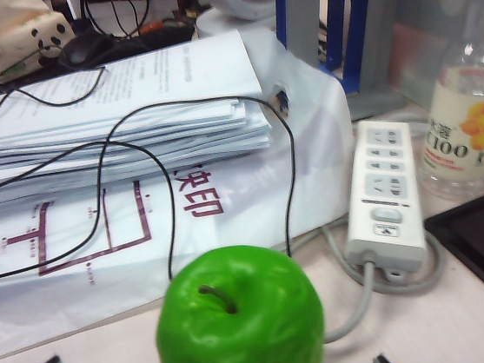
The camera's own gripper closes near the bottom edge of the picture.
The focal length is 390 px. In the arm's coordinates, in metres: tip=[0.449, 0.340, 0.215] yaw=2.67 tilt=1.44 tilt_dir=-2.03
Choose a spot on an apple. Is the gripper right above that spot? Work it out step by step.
Apple: pixel (240, 333)
Spot straight below the gripper: below the image
Offset right in the image ≈ -0.001 m
Offset up in the image ≈ 0.041 m
Image right, in the arm's axes = (cos(yaw), sin(yaw)) = (cos(2.67), sin(2.67)) = (-0.891, 0.454)
Image up, in the arm's axes = (-sin(yaw), cos(yaw)) = (-0.454, -0.891)
Move = offset right * image right + offset up * image up = -0.001 * (-0.891, 0.454) + 0.041 * (-0.454, -0.891) = (-0.018, -0.037) m
New position = tip + move = (0.449, 0.340) + (-0.018, -0.037) = (0.431, 0.303) m
Length of the move = sqrt((-0.018)^2 + (-0.037)^2) = 0.041 m
Lined up (within 0.02 m)? 0.041 >= 0.02, so no
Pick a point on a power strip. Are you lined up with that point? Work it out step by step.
Power strip: pixel (387, 195)
Spot straight below the gripper: below the image
Offset right in the image ≈ 0.109 m
Offset up in the image ≈ 0.220 m
Image right, in the arm's axes = (cos(yaw), sin(yaw)) = (cos(2.67), sin(2.67)) = (-0.891, 0.454)
Image up, in the arm's axes = (-sin(yaw), cos(yaw)) = (-0.454, -0.891)
Move = offset right * image right + offset up * image up = 0.109 * (-0.891, 0.454) + 0.220 * (-0.454, -0.891) = (-0.197, -0.147) m
New position = tip + move = (0.449, 0.340) + (-0.197, -0.147) = (0.252, 0.193) m
Length of the move = sqrt((-0.197)^2 + (-0.147)^2) = 0.246 m
Lined up (within 0.02 m)? 0.246 >= 0.02, so no
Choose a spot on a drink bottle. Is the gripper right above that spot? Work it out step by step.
Drink bottle: pixel (467, 130)
Spot straight below the gripper: below the image
Offset right in the image ≈ 0.180 m
Offset up in the image ≈ 0.257 m
Image right, in the arm's axes = (cos(yaw), sin(yaw)) = (cos(2.67), sin(2.67)) = (-0.891, 0.454)
Image up, in the arm's axes = (-sin(yaw), cos(yaw)) = (-0.454, -0.891)
Move = offset right * image right + offset up * image up = 0.180 * (-0.891, 0.454) + 0.257 * (-0.454, -0.891) = (-0.277, -0.147) m
New position = tip + move = (0.449, 0.340) + (-0.277, -0.147) = (0.172, 0.193) m
Length of the move = sqrt((-0.277)^2 + (-0.147)^2) = 0.314 m
Lined up (within 0.02 m)? 0.314 >= 0.02, so no
